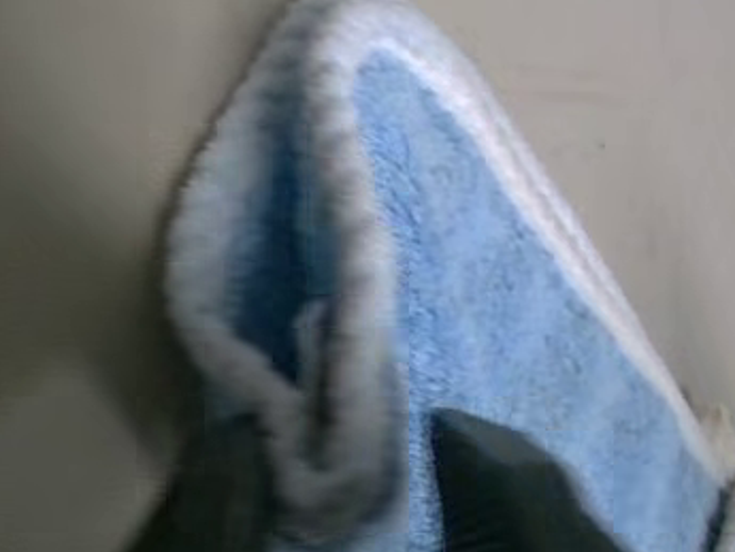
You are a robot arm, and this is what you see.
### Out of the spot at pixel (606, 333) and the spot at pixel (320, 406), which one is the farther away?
the spot at pixel (606, 333)

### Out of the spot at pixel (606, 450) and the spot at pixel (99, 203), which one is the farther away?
the spot at pixel (606, 450)

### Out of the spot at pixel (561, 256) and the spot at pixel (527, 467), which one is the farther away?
the spot at pixel (561, 256)

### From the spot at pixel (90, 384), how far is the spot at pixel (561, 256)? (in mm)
103 mm

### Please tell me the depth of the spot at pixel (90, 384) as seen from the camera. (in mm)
97 mm

